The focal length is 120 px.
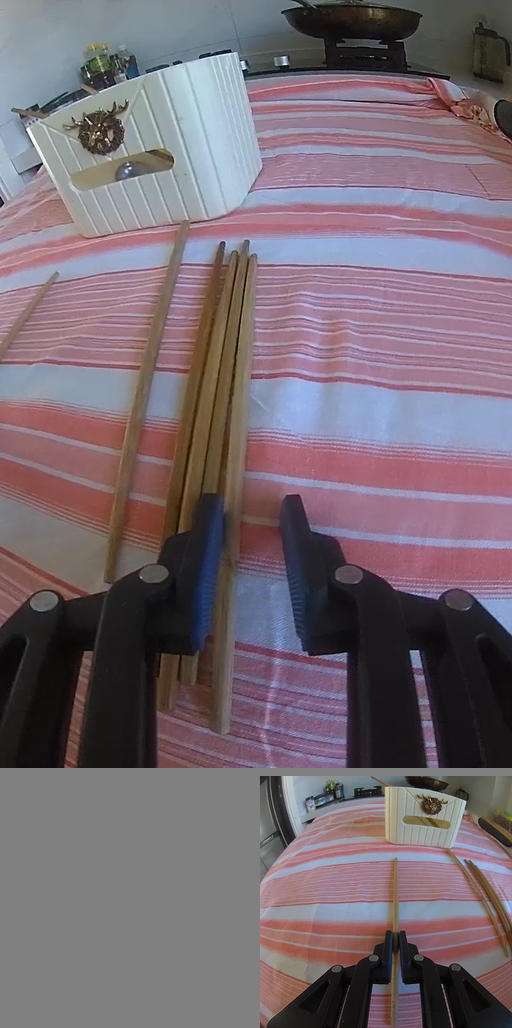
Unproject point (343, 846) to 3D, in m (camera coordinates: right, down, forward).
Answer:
(-0.094, -0.119, 0.229)

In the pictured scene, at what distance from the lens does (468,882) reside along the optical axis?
164mm

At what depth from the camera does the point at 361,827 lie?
286 millimetres

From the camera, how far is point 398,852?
207mm

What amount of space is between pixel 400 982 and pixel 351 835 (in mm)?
313

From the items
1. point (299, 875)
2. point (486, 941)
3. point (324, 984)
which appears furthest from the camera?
point (299, 875)

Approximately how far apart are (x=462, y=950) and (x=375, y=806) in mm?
621

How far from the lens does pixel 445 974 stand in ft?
0.198

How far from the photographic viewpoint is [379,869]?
0.599 ft

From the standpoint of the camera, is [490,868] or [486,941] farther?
[490,868]

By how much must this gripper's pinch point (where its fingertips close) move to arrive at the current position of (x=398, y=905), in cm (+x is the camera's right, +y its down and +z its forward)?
(0.7, -3.3, 1.4)

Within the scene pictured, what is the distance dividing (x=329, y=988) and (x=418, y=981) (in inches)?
2.14

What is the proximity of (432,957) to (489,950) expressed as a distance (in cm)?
8.5

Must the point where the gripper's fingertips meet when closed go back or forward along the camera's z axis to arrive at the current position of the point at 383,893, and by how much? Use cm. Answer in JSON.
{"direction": "forward", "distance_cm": 2.6}

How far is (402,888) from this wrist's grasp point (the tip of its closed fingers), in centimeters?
6.5

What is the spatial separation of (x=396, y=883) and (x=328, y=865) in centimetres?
13.2

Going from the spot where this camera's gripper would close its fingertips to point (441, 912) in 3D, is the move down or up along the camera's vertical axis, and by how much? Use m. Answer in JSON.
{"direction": "up", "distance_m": 0.025}

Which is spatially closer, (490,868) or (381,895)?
(381,895)

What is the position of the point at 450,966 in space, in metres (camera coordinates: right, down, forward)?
(0.041, 0.041, 0.059)

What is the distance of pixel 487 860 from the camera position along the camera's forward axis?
207 millimetres

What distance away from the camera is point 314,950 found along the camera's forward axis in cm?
11.4

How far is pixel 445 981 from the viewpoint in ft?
0.188

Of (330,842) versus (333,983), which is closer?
(333,983)

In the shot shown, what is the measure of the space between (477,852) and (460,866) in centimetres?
12.2

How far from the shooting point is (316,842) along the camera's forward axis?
0.853 feet

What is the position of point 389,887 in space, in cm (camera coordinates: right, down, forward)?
(0.4, -2.0, 16.1)

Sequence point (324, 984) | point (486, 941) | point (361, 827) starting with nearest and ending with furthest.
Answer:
point (324, 984), point (486, 941), point (361, 827)
